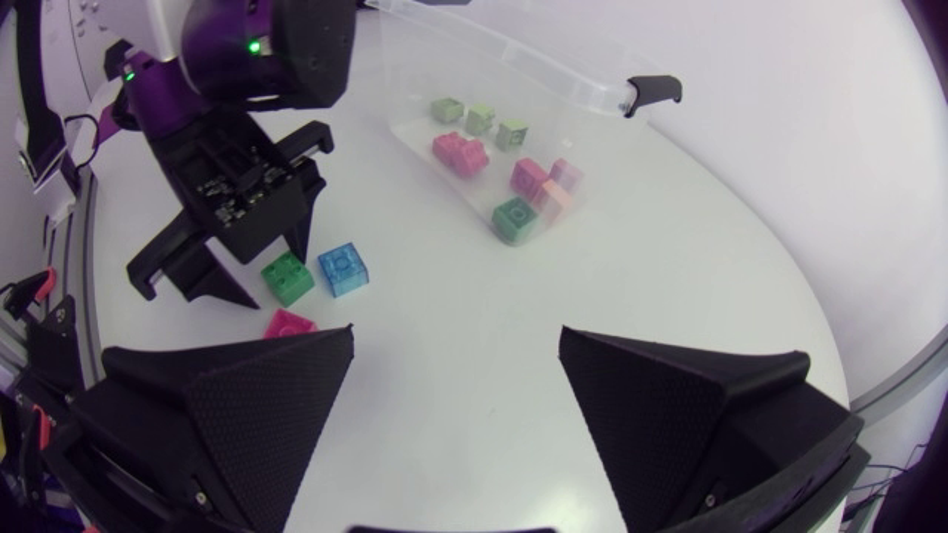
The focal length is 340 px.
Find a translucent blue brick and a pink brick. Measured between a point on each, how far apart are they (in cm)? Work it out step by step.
Translucent blue brick: at (341, 261), depth ≈ 25.4 cm
Pink brick: at (528, 178), depth ≈ 25.0 cm
Offset in the image plane ≈ 15.8 cm
Depth offset = 25.4 - 25.0 = 0.4 cm
Straight-line distance = √(offset in the image plane² + depth offset²) = √(15.8² + 0.4²) = 15.8 cm
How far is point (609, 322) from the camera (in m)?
0.277
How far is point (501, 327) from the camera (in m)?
0.260
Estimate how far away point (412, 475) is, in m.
0.182
